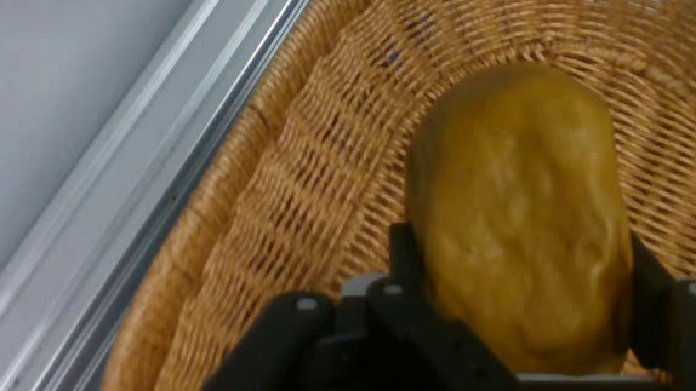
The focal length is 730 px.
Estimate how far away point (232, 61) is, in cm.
44.8
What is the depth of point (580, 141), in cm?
14.7
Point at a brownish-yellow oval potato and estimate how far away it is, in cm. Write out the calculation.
Pixel: (515, 211)
Edges: (420, 241), (624, 209)
Size in the image = sqrt((624 - 420)**2 + (241 - 209)**2) = 206 px
Physical size ~ 4.1 cm
Distance = focal length * physical size / size in the image = 730 * 4.1 / 206 = 14.5 cm
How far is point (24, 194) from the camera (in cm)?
41.7
